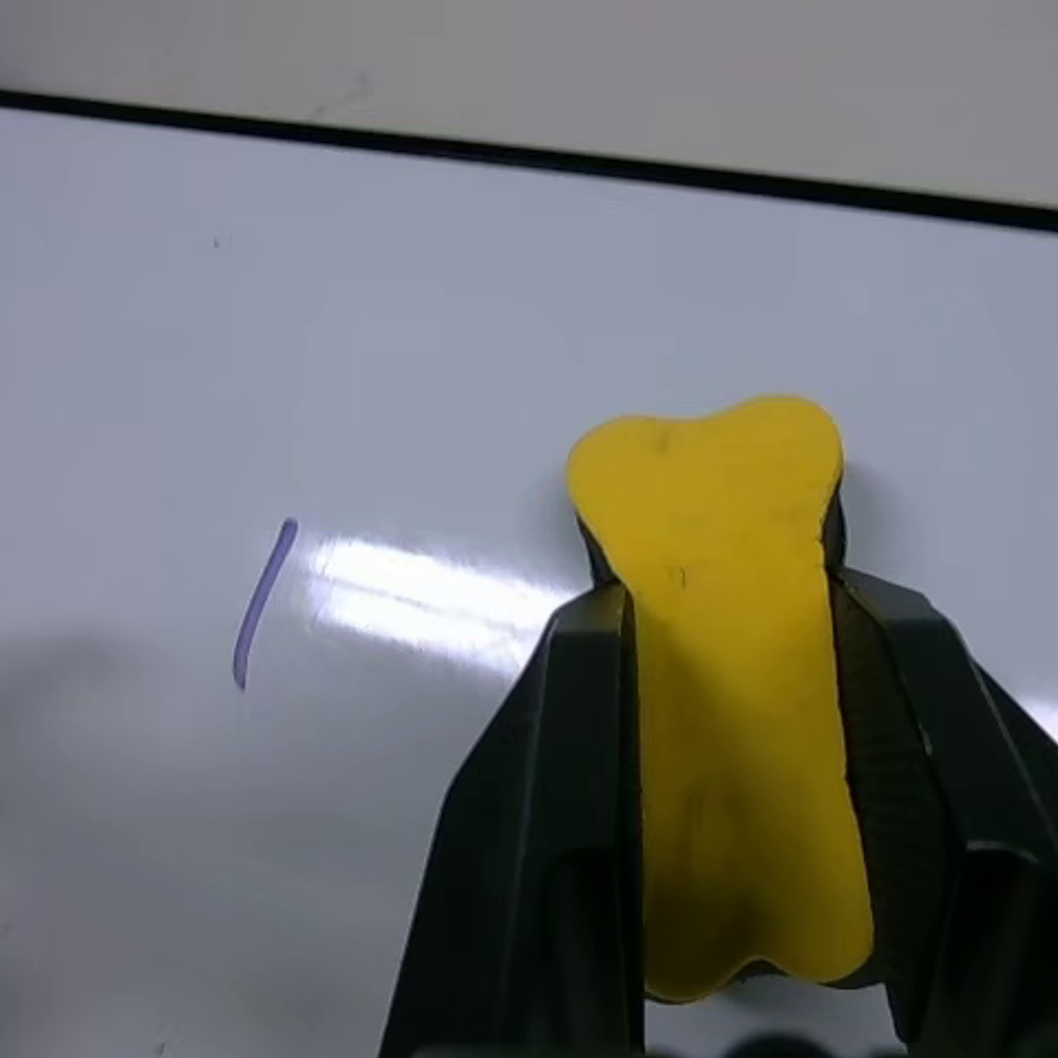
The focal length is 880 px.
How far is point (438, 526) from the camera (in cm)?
13.0
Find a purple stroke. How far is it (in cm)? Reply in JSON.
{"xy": [259, 599], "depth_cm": 13.1}
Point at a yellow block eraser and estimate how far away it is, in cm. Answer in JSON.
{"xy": [725, 688], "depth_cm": 9.5}
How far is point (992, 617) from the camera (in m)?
0.111
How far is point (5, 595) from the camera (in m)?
0.138
